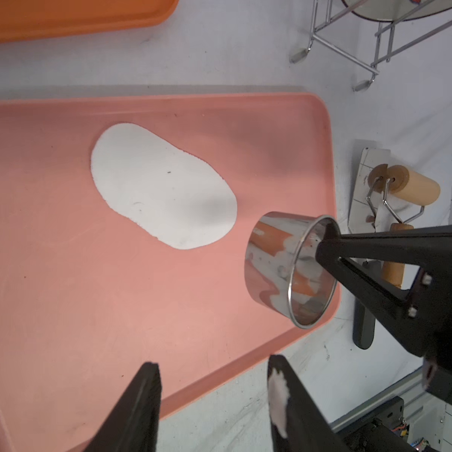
State which way the orange tray at (65, 298) must move sideways for it to be horizontally centred in the photo. Right
To move the dough at (156, 184) onto the spot where the orange tray at (65, 298) is, which way and how far in camera left/right, up/down and forward/back? Report lengths in mm. 70 mm left, 91 mm down and 23 mm back
In this gripper camera view, is the dough too wide to fit between fingers that open to 200 mm? Return a boolean. False
